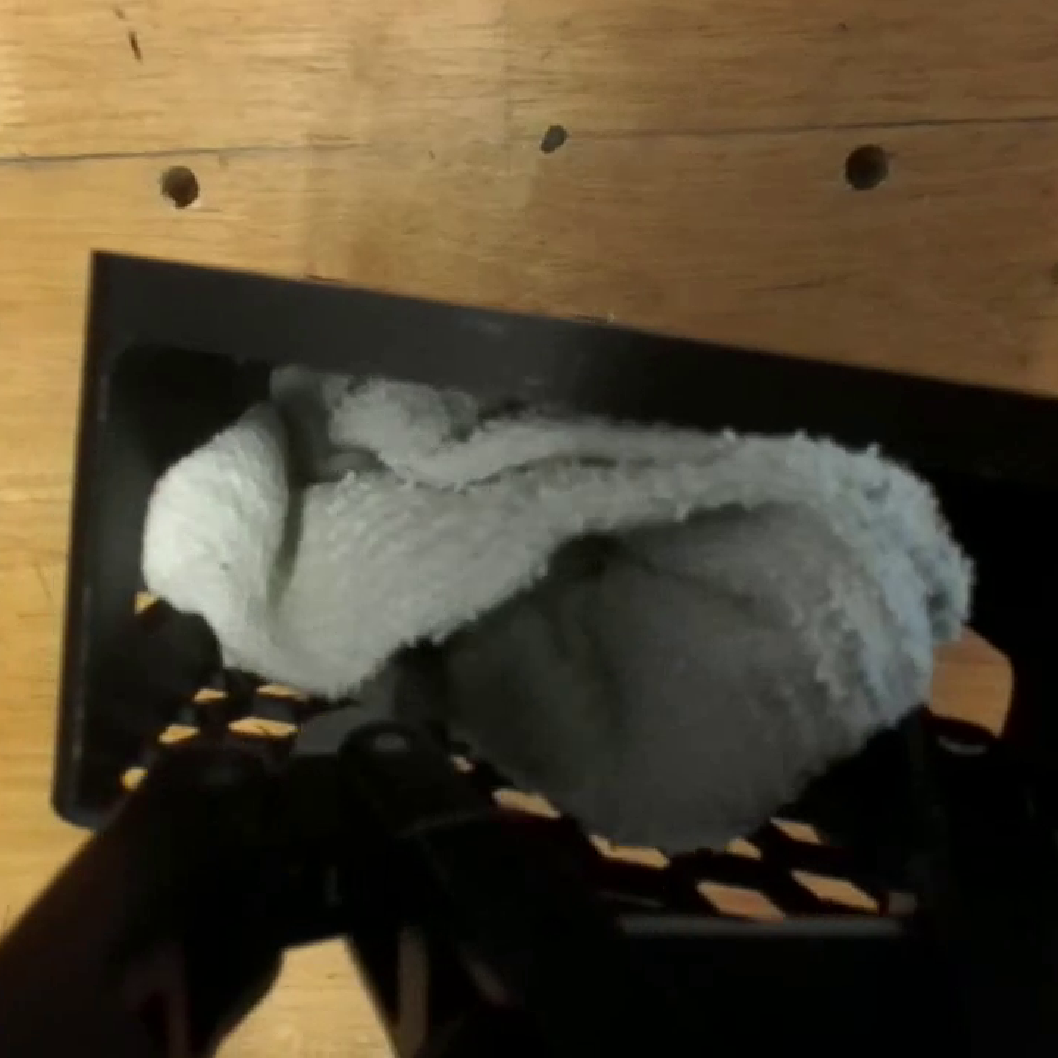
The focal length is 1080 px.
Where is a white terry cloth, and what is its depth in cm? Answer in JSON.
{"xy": [697, 582], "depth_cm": 13.2}
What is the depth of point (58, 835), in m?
0.305
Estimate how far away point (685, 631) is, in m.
0.132
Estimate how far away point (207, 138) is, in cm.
25.9
